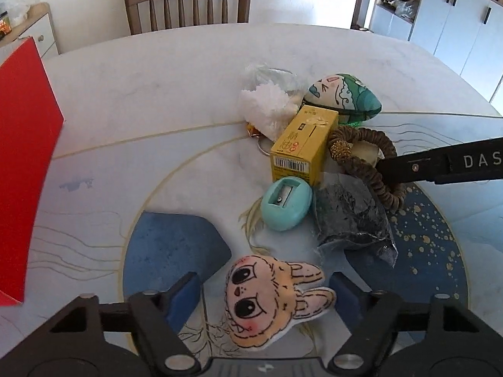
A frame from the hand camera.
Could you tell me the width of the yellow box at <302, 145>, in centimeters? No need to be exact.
4 centimeters

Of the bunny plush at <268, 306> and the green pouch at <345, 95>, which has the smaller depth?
The bunny plush.

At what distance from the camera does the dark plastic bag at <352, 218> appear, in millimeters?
178 millimeters or so.

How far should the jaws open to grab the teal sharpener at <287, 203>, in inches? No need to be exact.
Somewhere near 1 inch.

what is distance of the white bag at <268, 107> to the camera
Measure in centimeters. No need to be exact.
22 centimeters or so.

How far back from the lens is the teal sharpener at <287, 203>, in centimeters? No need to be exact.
The teal sharpener at <287, 203> sits about 18 centimeters away.

